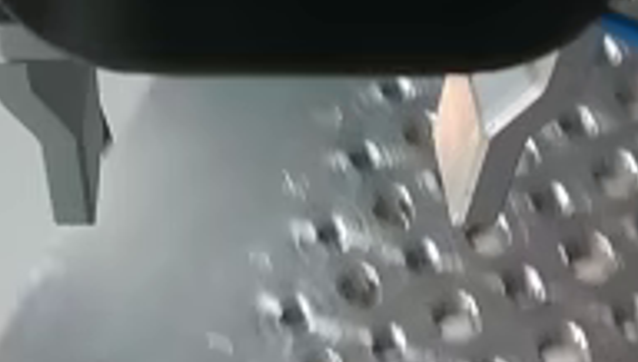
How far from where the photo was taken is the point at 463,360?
199 millimetres

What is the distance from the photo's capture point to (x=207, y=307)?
0.214 metres

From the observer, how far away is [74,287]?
0.728 ft

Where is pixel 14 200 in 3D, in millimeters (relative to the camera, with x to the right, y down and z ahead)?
(-341, 23, 1109)

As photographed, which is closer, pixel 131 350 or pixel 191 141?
pixel 131 350

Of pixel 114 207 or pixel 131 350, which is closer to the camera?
pixel 131 350

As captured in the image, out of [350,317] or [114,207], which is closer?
[350,317]

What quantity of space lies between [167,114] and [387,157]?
5.6cm

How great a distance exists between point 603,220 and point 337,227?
53 millimetres

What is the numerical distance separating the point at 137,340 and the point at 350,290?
4.6 cm

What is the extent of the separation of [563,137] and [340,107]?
4.9 cm

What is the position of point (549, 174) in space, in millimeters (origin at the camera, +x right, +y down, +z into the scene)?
(48, -1, 217)

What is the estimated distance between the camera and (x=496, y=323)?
7.94 inches

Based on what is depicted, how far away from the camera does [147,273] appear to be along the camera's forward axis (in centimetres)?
22.1

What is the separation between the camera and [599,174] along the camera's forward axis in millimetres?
216

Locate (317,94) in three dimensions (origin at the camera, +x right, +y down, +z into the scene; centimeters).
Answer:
(0.0, -2.1, 24.1)

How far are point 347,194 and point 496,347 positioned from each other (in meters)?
0.047

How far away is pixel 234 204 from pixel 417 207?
41 mm

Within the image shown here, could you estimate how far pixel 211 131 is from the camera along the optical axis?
9.43 inches

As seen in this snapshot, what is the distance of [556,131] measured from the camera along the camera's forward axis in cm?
22.3

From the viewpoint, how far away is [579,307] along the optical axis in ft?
0.657
